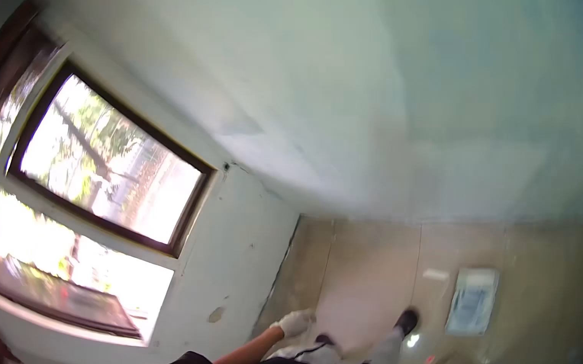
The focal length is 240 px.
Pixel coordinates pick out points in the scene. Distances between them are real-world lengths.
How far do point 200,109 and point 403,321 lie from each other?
1.461 meters

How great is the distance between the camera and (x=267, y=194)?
144.2cm

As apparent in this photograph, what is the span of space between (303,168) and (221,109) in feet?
1.565

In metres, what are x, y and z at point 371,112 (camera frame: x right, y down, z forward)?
(0.234, -0.201, 0.639)

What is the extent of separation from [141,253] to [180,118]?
62.4 cm

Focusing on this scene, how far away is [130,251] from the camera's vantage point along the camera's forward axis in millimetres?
782

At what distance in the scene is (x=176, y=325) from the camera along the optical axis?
38.74 inches

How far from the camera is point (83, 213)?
0.688 metres

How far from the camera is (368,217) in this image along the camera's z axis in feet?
4.635

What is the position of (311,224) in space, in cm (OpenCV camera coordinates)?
(14.9, 31.5, 172.2)

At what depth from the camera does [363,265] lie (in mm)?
1469

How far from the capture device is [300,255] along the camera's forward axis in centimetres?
164.3

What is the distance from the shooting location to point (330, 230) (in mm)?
1624

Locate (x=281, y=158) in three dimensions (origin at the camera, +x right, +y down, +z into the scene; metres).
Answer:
(-0.048, -0.108, 1.071)

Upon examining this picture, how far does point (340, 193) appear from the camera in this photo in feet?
4.112

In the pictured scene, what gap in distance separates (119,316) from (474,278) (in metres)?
2.208
